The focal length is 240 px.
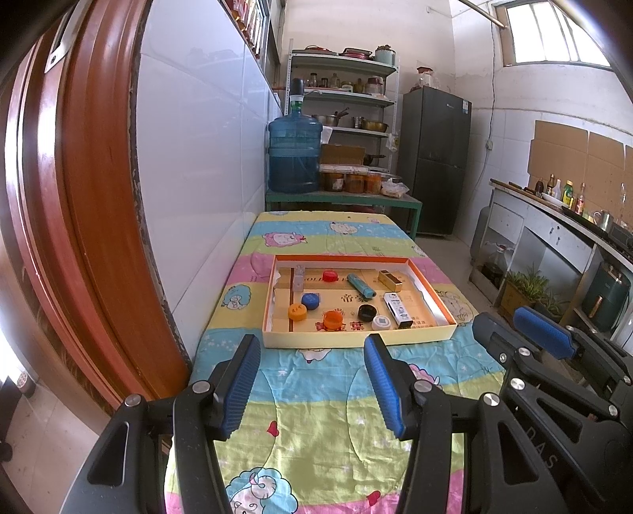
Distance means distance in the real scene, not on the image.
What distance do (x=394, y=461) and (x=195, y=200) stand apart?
16.83 inches

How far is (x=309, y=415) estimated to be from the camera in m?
0.246

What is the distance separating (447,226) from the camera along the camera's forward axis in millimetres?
2221

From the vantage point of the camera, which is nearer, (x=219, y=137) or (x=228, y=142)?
(x=219, y=137)

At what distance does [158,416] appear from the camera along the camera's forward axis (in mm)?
60

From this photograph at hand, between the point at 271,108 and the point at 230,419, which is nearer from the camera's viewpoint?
the point at 230,419

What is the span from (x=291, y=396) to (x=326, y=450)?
0.265 feet

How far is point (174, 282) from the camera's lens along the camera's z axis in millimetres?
270

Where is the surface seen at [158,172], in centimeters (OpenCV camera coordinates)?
(-17.1, -11.3, 20.9)

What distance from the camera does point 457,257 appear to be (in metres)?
1.897

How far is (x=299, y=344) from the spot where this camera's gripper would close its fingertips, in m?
0.205

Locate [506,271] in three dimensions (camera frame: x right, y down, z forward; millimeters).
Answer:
(1187, -32, 1146)

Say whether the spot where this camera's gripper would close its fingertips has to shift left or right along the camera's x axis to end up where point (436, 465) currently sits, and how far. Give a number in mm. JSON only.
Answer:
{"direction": "right", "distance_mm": 31}

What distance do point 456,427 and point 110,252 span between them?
0.254 meters

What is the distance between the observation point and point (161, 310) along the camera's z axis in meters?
0.239

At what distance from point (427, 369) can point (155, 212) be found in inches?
15.69

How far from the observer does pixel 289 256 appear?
1.675ft

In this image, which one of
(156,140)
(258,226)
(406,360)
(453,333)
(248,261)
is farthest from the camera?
(258,226)

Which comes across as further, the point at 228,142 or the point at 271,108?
the point at 271,108

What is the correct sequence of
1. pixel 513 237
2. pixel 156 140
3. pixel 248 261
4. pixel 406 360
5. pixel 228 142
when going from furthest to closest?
pixel 513 237 → pixel 248 261 → pixel 228 142 → pixel 406 360 → pixel 156 140

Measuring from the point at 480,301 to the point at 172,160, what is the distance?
1.728m

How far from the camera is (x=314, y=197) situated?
113.9 cm

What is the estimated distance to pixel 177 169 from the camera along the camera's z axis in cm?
25.3

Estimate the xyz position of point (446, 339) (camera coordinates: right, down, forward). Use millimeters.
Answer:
(220, 106, 351)

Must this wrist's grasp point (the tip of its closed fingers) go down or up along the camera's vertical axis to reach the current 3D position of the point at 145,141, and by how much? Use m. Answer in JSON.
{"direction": "up", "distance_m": 0.170}

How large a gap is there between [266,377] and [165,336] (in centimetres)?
13.6

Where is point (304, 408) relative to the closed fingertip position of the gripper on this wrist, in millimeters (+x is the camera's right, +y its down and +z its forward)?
(-11, 119, 123)
